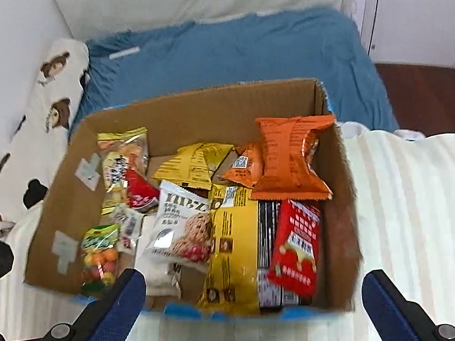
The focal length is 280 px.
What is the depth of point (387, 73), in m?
1.539
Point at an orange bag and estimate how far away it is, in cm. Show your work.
Position in the image: (289, 140)
Edge pixels: (291, 198), (294, 117)
Apparent size = √((294 − 291)² + (198 − 117)²) = 81 px
Physical size ≈ 8.1 cm
Depth = focal length × physical size / apparent size = 280 × 8.1 / 81 = 28.0 cm
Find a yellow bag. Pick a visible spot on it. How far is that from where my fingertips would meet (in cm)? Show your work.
Where the fingertips would meet: pixel (254, 269), depth ≈ 12.9 cm
Yellow bag: pixel (230, 284), depth ≈ 26.9 cm
Forward = object depth − fingertip depth = 26.9 − 12.9 = 14.0 cm
Right of the fingertips ≈ -2.2 cm
Down from the fingertips ≈ 5.5 cm
Distance = √(forward² + right² + down²) = √(14.0² + (-2.2)² + 5.5²) = 15.2 cm
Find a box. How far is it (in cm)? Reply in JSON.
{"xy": [220, 114], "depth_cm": 33.8}
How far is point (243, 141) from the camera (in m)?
0.377
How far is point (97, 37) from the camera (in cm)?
123.7
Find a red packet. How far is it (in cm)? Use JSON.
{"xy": [294, 269], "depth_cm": 24.9}
